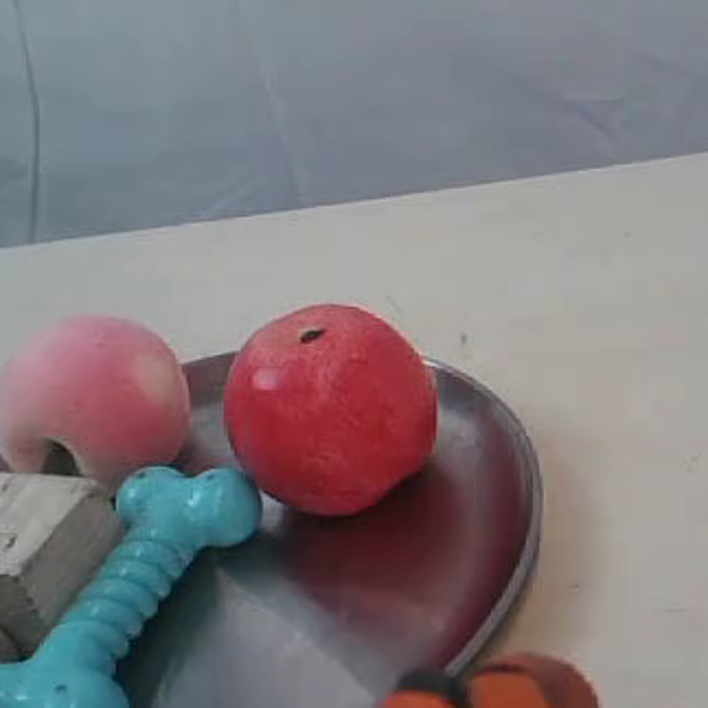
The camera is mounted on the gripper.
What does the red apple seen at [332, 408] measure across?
7.9 cm
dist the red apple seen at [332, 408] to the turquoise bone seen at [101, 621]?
10.7 cm
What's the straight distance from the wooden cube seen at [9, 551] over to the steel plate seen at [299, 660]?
10.5 cm
